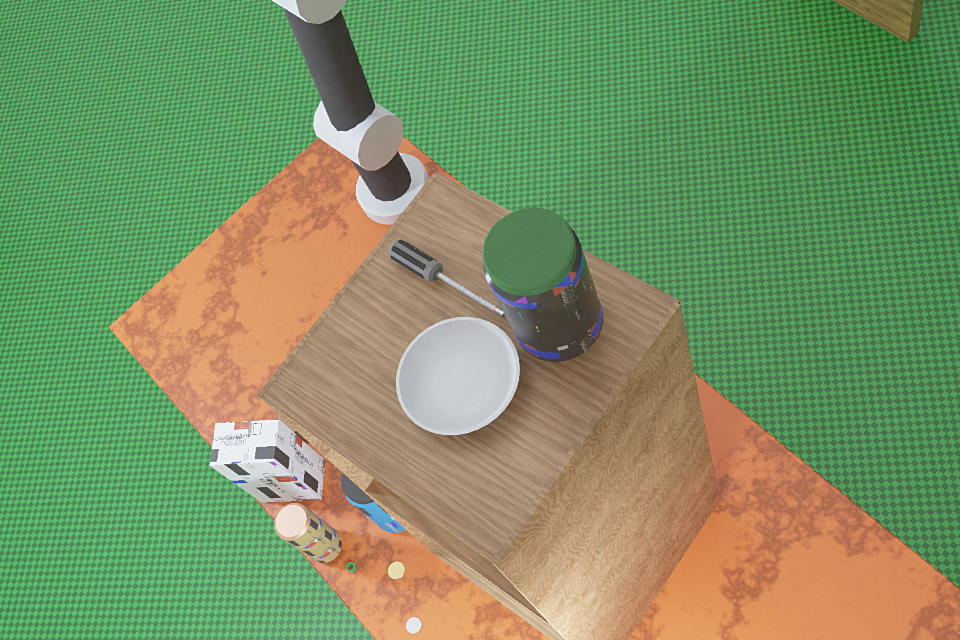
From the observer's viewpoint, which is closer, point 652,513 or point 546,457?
point 546,457

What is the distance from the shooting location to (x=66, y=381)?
2885 millimetres

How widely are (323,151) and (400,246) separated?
94.3 centimetres

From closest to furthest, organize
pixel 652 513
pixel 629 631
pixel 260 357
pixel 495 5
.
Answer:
1. pixel 652 513
2. pixel 629 631
3. pixel 260 357
4. pixel 495 5

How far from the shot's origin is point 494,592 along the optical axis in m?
1.575

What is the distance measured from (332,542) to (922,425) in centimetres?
130.9

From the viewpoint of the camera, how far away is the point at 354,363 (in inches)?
42.79

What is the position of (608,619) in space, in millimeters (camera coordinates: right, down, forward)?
(156, 363, 1373)

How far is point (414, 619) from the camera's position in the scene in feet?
5.217

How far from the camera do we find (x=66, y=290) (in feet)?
9.894

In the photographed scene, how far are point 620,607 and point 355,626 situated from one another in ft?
3.789

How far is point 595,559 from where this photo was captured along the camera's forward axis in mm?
1203

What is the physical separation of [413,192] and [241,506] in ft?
3.516

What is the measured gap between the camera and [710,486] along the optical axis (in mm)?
1472

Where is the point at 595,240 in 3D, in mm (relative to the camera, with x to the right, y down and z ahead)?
(274, -189, 2685)

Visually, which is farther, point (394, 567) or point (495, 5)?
point (495, 5)

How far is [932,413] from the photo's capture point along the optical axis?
7.593ft
